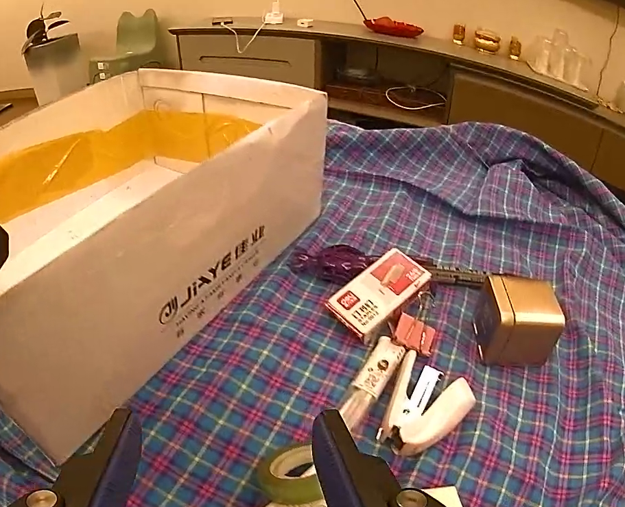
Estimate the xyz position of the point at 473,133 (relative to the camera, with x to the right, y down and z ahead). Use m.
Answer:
(0.216, -0.160, 0.513)

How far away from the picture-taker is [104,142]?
1.303ft

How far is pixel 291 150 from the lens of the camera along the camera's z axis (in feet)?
1.00

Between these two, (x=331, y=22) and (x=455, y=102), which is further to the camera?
(x=331, y=22)

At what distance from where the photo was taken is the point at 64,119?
34.3 centimetres

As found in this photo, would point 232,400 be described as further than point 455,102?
No

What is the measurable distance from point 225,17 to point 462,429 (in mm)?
2002

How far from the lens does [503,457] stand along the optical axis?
211 millimetres

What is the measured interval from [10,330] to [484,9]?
185.4 centimetres

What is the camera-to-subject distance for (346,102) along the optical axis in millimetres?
1554

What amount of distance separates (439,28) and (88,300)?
1797 millimetres

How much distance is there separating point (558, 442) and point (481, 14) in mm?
1726

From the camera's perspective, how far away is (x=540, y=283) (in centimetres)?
27.1

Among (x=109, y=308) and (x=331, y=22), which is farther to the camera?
(x=331, y=22)

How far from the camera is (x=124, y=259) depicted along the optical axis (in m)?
0.19

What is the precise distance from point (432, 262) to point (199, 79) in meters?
0.27

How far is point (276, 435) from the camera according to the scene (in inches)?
8.81

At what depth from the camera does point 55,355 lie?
0.545 feet

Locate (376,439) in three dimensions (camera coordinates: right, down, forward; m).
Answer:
(0.041, 0.104, 0.225)

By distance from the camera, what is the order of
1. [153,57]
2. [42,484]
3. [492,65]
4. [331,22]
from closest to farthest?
[42,484] < [492,65] < [331,22] < [153,57]

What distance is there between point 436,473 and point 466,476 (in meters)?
0.02

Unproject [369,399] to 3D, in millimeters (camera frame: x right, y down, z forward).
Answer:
(36, 84, 238)

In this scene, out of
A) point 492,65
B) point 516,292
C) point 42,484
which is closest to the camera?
point 42,484
